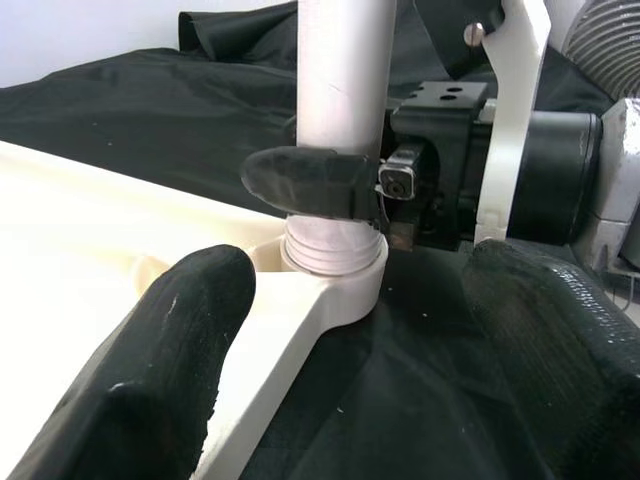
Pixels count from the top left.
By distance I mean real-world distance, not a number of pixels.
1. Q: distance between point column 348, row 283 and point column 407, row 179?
The segment joining point column 348, row 283 and point column 407, row 179 has a length of 7.3 centimetres.
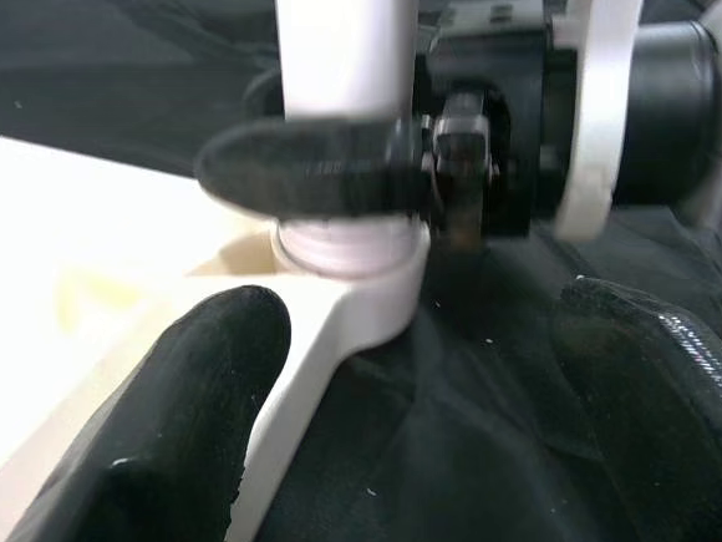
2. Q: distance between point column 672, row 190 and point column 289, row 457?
The segment joining point column 672, row 190 and point column 289, row 457 has a length of 12.8 centimetres.
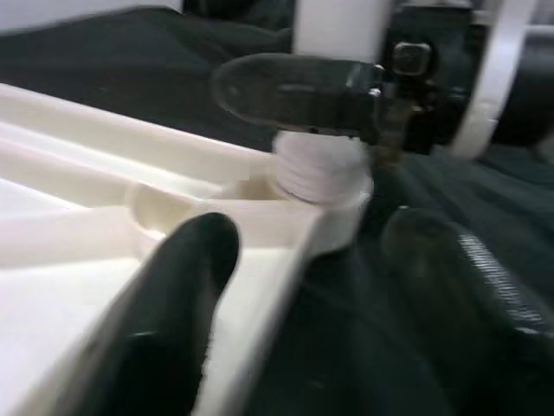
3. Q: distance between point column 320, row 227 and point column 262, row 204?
The segment joining point column 320, row 227 and point column 262, row 204 has a length of 3.1 centimetres.
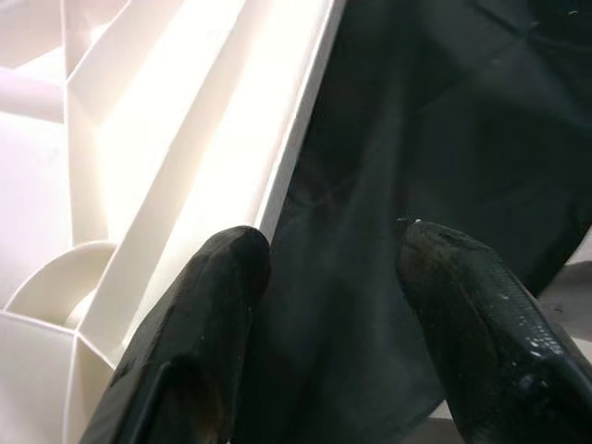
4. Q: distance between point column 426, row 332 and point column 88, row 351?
The segment joining point column 426, row 332 and point column 88, row 351 has a length of 8.1 centimetres.
